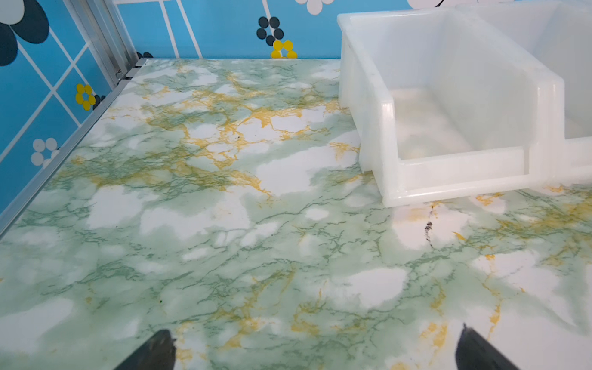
The estimated depth of the surface at column 73, row 97 from the camera is 379 mm.
By my estimate, the surface at column 136, row 97 is 349 mm from the camera.
Between the surface at column 344, row 254 and the surface at column 432, row 127, the nearer to the camera turns out to be the surface at column 344, row 254.
The surface at column 127, row 341 sits 179 mm from the camera.
The estimated depth of the surface at column 507, row 110 from the camera is 212 mm.
The distance from the camera to the surface at column 237, row 68 is 379 mm.
